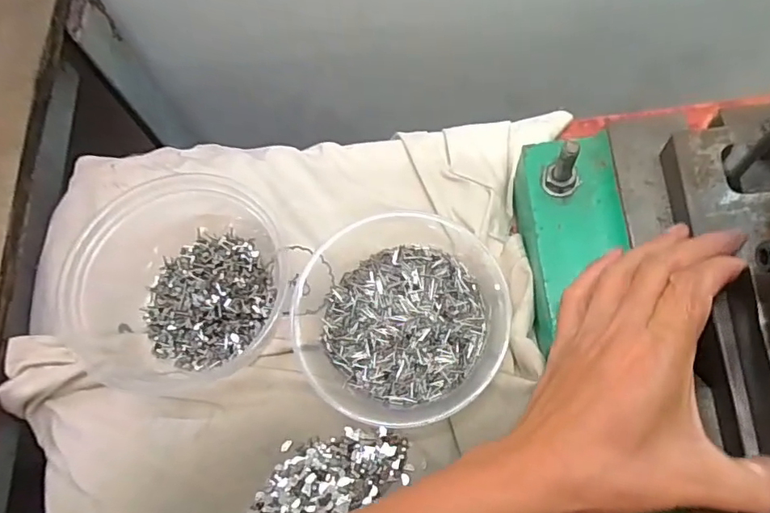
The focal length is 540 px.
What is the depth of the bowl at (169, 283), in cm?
34.1
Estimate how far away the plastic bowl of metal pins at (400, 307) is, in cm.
32.4
